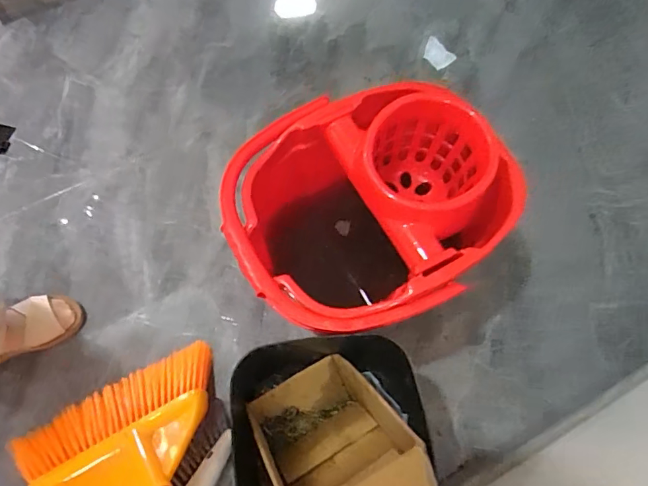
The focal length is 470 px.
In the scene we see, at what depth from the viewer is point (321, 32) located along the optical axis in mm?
1078

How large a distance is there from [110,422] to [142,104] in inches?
25.48

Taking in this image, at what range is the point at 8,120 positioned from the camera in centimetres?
96.7

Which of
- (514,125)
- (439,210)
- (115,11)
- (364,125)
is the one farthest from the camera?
(115,11)

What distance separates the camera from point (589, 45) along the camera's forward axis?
1117 millimetres

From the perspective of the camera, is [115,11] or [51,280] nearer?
[51,280]

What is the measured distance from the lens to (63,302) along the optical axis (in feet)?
2.594

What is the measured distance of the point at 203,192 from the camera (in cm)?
89.8

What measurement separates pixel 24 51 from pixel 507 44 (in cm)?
111.5

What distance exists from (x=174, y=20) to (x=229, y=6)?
0.449 feet

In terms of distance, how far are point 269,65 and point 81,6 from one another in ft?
1.632

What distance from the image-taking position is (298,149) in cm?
68.0

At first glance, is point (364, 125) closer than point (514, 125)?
Yes

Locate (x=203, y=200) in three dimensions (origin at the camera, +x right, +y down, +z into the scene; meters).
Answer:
(-0.236, -0.083, 0.893)

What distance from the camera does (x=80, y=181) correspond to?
2.926 feet

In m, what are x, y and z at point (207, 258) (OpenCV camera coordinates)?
(-0.216, 0.029, 0.852)

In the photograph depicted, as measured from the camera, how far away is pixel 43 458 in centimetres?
67.9

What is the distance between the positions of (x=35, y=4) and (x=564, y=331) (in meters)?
1.372

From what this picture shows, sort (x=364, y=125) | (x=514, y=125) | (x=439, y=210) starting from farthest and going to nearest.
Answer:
(x=514, y=125) > (x=364, y=125) > (x=439, y=210)

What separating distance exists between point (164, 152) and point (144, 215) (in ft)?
0.488

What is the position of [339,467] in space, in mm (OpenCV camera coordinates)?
(17, 263, 548)

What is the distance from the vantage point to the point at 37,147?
3.100ft

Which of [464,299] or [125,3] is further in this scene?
[125,3]
